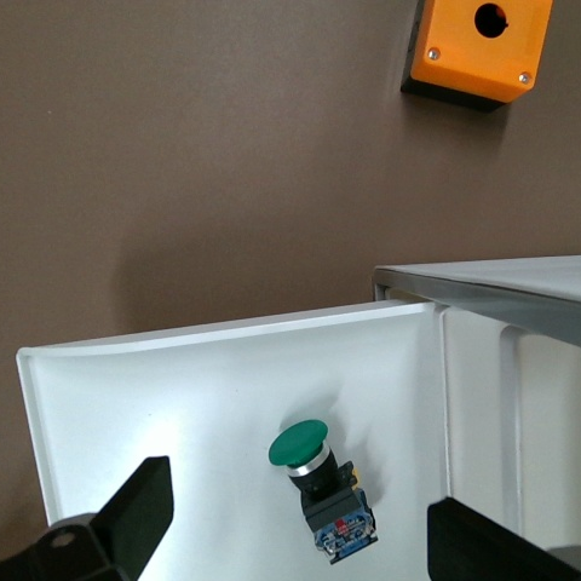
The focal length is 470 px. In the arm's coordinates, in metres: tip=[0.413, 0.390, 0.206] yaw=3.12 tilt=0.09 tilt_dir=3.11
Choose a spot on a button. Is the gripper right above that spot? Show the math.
Button: pixel (317, 485)
Going straight down, the gripper lands at: (303, 364)
Offset right in the picture ≈ 0.006 m
Offset up in the picture ≈ -0.065 m
Picture right, in the arm's axes = (cos(yaw), sin(yaw)) = (cos(3.12), sin(3.12)) = (-1.000, 0.022)
Picture up, in the arm's axes = (-sin(yaw), cos(yaw)) = (-0.022, -1.000)
Move = offset right * picture right + offset up * picture up = 0.006 * (-1.000, 0.022) + (-0.065) * (-0.022, -1.000) = (-0.005, 0.065) m
Target = tip + move = (0.413, 0.390) + (-0.005, 0.065) = (0.408, 0.455) m
Distance to move = sqrt((-0.005)^2 + 0.065^2) = 0.065 m
Lined up (within 0.02 m)? 0.065 >= 0.02, so no
